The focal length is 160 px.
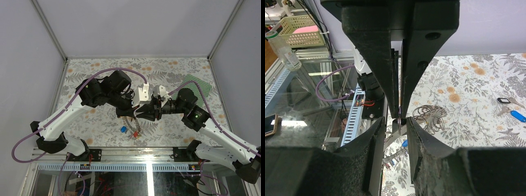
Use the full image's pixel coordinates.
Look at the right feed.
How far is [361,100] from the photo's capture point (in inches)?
22.99

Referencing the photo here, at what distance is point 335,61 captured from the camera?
756 mm

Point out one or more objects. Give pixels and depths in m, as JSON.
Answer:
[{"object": "black key", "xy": [504, 100], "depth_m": 0.530}]

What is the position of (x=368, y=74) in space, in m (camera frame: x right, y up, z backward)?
(-0.081, 0.073, -0.455)

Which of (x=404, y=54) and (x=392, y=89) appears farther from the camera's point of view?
(x=392, y=89)

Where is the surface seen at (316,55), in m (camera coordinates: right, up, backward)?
(-0.407, 0.226, -0.799)

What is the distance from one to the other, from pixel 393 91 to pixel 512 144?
47.0 centimetres

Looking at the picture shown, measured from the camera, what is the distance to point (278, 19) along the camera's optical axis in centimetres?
108.4

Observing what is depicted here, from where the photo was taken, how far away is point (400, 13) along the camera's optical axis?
7.9cm

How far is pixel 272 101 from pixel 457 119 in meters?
0.69

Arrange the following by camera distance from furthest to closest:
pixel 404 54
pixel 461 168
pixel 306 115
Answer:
pixel 306 115, pixel 404 54, pixel 461 168

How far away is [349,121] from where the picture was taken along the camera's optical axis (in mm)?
531

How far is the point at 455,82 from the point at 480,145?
0.25m

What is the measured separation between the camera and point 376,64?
0.11 meters

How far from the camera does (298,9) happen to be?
1.11 m

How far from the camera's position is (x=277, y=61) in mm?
790

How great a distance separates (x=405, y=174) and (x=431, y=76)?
0.38m
